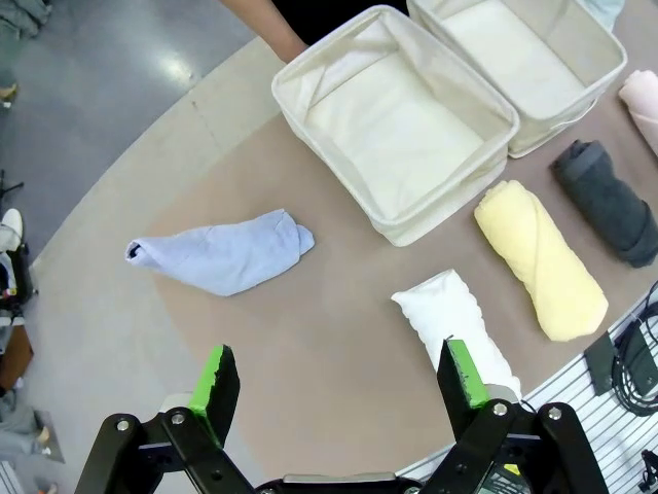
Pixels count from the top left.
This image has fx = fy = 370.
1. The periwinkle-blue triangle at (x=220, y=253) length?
It's 22.5cm long.
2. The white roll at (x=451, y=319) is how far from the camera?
About 44.5cm.
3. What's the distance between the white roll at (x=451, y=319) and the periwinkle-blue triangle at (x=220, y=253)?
About 31.5cm, straight-line.
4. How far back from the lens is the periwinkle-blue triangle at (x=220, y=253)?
Looks like 49.1cm.
